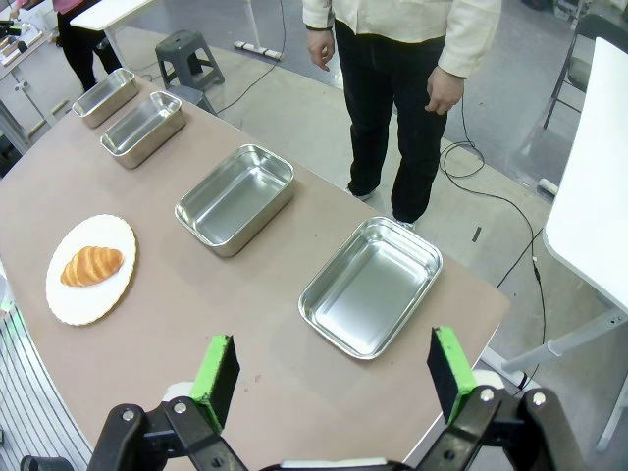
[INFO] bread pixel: (x=91, y=266)
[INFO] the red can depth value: Not found
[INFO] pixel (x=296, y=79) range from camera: 220.5 cm
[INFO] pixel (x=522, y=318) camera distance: 129.0 cm
